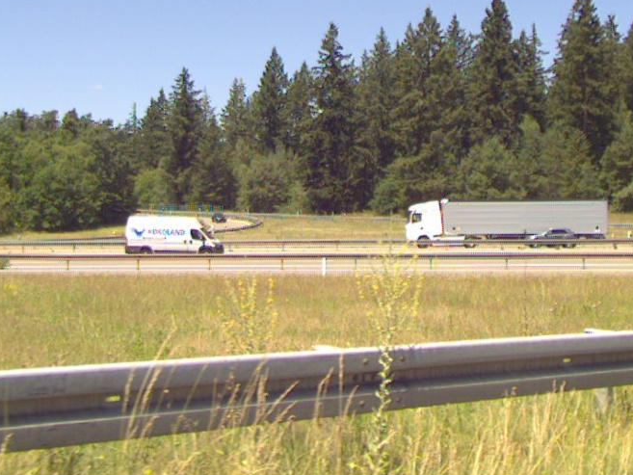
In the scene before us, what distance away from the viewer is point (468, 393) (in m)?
4.85

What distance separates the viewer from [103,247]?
62.1 m

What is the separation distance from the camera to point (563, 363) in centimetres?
535

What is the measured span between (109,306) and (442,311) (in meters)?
5.26

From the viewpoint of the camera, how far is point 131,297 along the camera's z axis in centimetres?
1429

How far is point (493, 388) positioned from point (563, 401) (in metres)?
1.07

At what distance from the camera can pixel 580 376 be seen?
5349 mm

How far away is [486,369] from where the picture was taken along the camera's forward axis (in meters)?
5.00

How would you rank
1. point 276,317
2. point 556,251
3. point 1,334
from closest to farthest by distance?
point 1,334 < point 276,317 < point 556,251

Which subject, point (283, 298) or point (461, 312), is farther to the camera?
point (283, 298)

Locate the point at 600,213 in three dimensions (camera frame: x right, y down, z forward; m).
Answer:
(23.88, -1.99, 81.00)

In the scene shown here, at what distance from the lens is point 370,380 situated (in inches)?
179

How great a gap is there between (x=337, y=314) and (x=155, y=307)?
2.77 m

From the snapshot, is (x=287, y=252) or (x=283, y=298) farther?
(x=287, y=252)

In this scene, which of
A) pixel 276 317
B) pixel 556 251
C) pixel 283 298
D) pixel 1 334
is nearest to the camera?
pixel 1 334

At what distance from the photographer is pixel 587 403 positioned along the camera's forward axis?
5.93 m

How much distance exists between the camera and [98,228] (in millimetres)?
61969

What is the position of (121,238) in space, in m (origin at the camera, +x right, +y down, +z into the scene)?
(-12.84, 0.02, 61.93)

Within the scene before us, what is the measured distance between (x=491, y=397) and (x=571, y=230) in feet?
218

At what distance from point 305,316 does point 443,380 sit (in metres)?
9.57

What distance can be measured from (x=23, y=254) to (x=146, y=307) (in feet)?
164

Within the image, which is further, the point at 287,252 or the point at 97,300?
the point at 287,252

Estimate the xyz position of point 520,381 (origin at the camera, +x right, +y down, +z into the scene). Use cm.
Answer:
(108, 73, 513)
